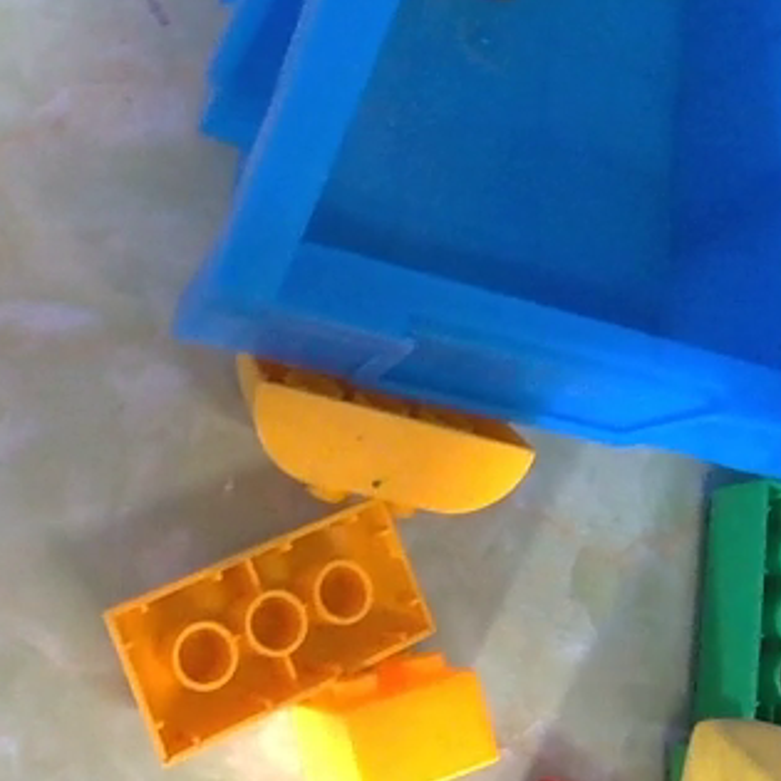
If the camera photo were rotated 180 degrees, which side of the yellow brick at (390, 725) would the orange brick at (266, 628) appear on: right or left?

right

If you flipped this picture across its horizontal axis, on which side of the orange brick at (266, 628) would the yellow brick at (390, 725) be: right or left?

right

